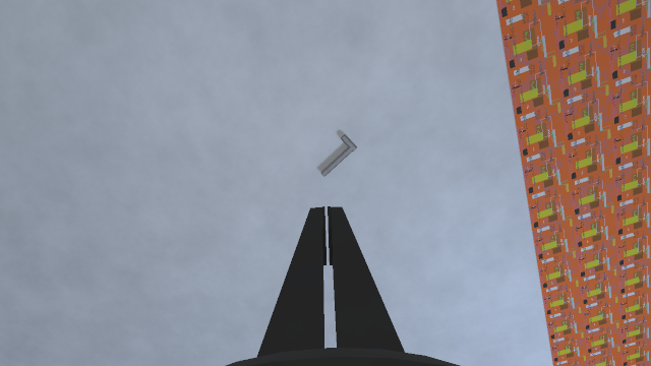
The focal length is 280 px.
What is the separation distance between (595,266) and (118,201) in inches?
72.69

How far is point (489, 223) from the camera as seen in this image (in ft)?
1.179

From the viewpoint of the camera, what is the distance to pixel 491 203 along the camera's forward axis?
0.350 meters

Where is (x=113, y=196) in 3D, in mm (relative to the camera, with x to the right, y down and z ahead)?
(-259, 17, 342)

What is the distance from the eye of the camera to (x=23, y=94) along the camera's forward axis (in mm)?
301

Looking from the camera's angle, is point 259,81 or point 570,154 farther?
point 570,154

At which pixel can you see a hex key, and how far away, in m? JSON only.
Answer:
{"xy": [341, 157], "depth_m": 0.321}

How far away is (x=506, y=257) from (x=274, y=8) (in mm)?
414

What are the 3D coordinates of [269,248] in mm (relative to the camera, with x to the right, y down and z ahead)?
(-74, 86, 368)

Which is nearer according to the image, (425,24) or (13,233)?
(425,24)

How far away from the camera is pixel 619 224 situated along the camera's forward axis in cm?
124.1

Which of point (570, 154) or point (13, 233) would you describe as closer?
point (13, 233)

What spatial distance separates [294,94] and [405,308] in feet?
1.087

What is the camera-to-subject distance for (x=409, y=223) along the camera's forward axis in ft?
1.175

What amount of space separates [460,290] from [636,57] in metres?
1.276

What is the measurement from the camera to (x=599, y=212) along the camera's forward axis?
1221mm

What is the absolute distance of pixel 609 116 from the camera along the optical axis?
3.553ft

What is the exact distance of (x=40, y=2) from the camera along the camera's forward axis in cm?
27.3
